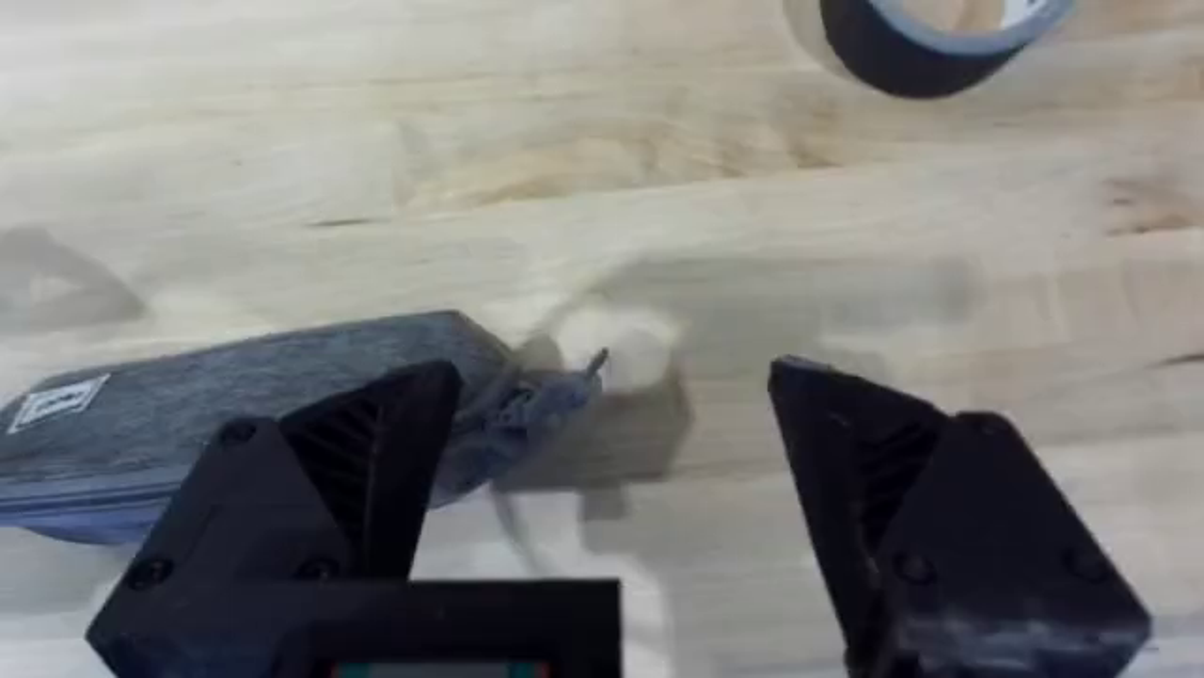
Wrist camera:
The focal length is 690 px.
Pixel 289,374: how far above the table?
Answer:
60 mm
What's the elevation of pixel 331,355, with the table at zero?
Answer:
49 mm
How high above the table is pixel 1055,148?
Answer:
0 mm
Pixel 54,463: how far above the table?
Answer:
88 mm
